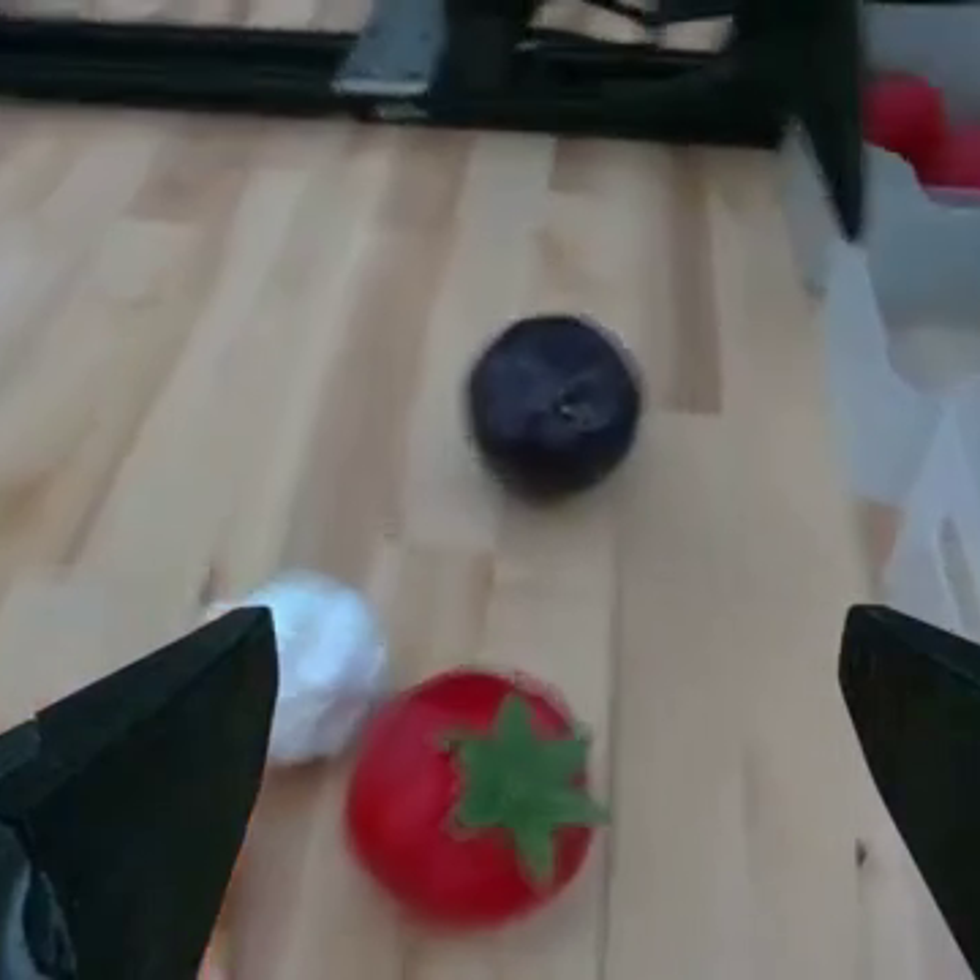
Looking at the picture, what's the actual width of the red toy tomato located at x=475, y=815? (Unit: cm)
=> 6.4
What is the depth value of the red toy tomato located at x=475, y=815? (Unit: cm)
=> 20.8
